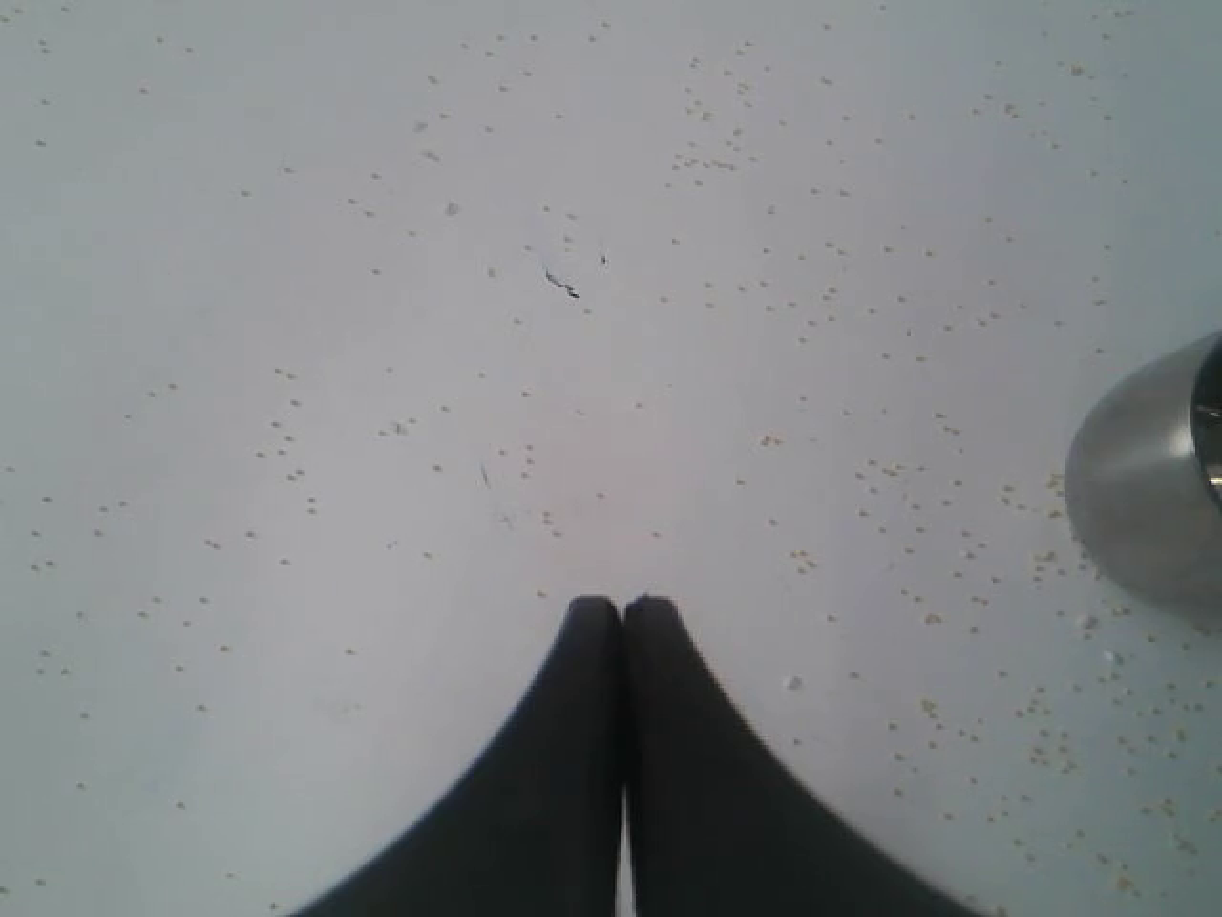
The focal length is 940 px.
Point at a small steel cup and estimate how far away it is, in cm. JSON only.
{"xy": [1142, 472], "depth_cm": 23.5}
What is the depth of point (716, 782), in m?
0.076
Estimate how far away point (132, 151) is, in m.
0.337
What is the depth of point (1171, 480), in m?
0.223
